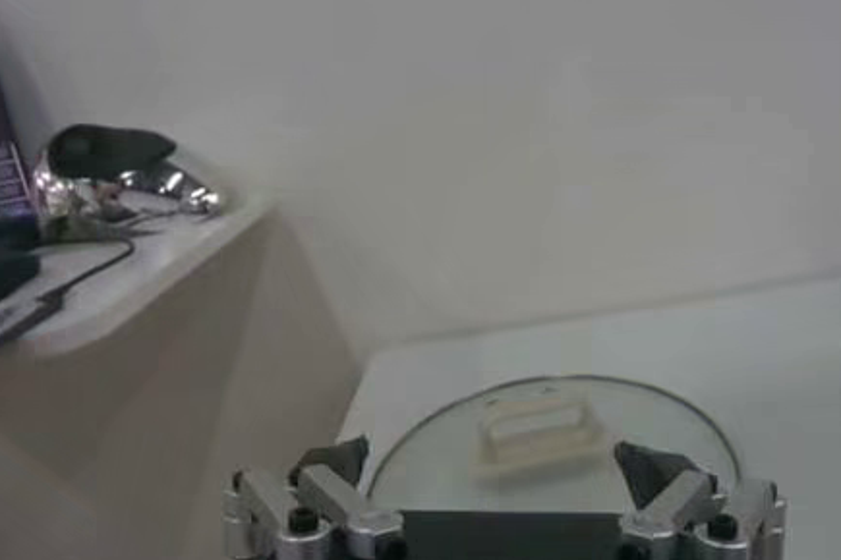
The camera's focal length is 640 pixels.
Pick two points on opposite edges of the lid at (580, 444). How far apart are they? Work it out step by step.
True size ~ 27.1 cm
Endpoints: (401, 441), (730, 447)
Apparent size = sqrt((730 - 401)**2 + (447 - 441)**2) = 329 px
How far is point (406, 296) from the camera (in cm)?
73.6
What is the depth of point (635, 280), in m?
0.712
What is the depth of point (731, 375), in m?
0.565
